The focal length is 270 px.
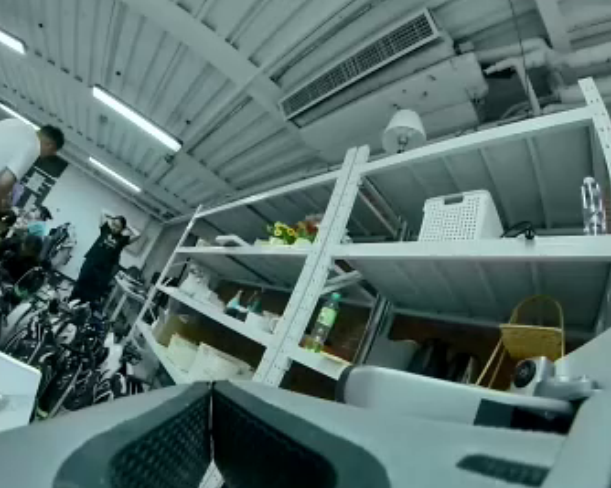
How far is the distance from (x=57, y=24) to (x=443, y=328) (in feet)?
12.979

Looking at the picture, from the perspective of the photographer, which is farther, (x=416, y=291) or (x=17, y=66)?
(x=17, y=66)

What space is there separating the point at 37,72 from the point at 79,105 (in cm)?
77.0

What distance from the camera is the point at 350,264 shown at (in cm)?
114.2

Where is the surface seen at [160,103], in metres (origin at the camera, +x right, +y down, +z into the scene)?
(-1.530, -1.639, 2.621)

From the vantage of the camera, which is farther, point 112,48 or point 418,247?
point 112,48

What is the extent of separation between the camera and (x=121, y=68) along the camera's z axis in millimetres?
2181

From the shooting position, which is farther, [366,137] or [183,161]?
[183,161]

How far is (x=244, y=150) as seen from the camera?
3.047m

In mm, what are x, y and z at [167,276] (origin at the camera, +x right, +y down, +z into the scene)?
(-1339, 333, 2476)

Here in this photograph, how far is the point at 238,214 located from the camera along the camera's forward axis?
219.9 cm

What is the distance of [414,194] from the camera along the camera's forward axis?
1.320m

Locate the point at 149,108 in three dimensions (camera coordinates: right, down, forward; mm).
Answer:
(-1750, -1672, 2737)

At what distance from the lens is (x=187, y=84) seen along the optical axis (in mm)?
2322

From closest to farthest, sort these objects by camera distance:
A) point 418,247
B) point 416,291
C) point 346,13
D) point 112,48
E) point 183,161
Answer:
point 418,247 → point 416,291 → point 346,13 → point 112,48 → point 183,161

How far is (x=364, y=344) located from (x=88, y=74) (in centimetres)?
381.1

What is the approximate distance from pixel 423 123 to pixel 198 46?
5.336 ft

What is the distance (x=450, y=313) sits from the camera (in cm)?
125.2

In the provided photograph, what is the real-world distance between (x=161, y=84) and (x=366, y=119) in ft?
6.770

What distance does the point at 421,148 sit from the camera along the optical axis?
1081 millimetres

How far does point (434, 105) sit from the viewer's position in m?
1.564

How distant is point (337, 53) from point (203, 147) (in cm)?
205.8

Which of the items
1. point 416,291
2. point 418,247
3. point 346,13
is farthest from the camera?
point 346,13
